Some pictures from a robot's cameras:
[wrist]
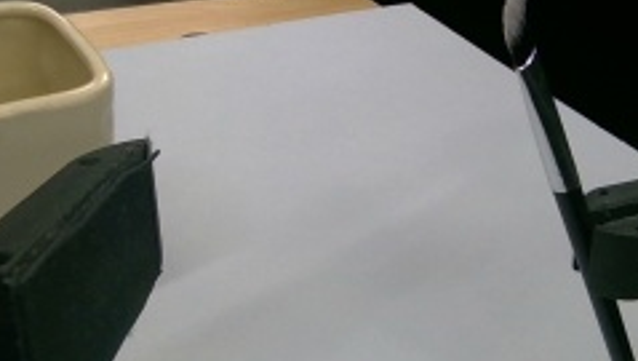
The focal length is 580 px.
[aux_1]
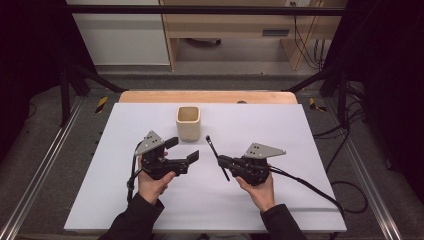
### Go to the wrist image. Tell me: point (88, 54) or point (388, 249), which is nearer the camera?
point (88, 54)

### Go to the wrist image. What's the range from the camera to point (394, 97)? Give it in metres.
0.470 m

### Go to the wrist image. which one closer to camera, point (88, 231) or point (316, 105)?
point (88, 231)

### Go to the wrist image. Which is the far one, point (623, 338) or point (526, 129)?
point (526, 129)

